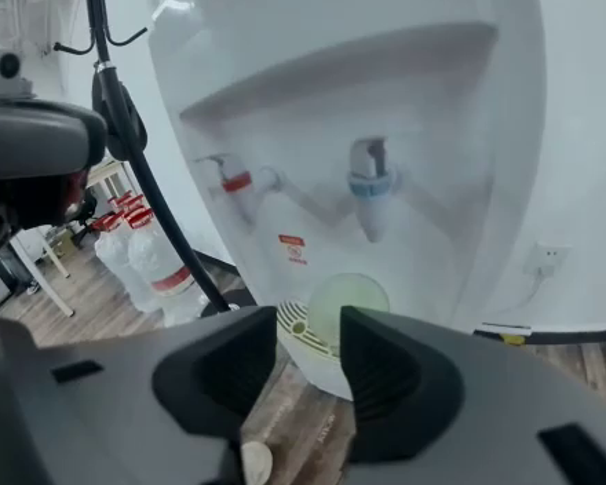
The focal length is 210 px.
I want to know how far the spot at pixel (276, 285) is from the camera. about 31.5 cm
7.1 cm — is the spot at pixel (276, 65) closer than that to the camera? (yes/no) no
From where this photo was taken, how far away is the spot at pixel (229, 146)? about 19.7 cm
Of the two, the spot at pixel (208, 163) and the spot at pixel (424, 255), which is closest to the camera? the spot at pixel (424, 255)
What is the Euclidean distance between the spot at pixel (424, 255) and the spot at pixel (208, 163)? about 23.2 cm
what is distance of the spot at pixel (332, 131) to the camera about 14.3 cm
